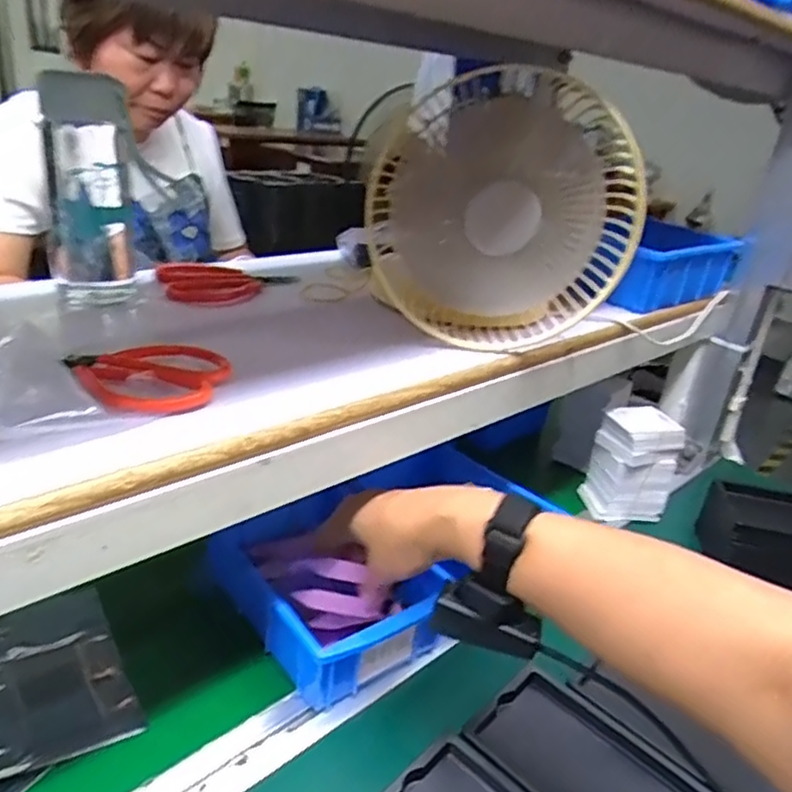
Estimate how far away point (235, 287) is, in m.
0.579
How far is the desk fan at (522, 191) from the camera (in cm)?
52.0
